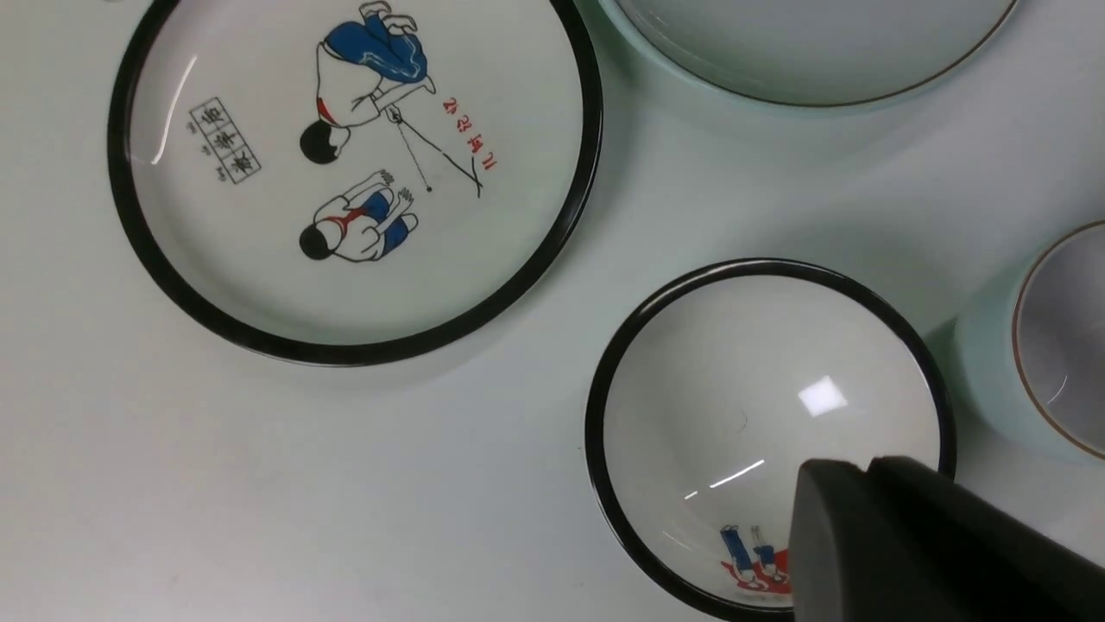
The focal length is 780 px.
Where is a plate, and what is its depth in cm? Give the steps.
Pixel: (355, 141)
Opposite edges: (111, 182), (590, 182)
Span in the image = 590 - 111 = 479 px
True span ~ 18.0 cm
Distance from the camera = focal length * true span / span in the image = 780 * 18.0 / 479 = 29.3 cm
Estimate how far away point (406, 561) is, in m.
0.292
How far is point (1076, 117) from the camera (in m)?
0.307
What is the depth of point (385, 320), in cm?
29.7
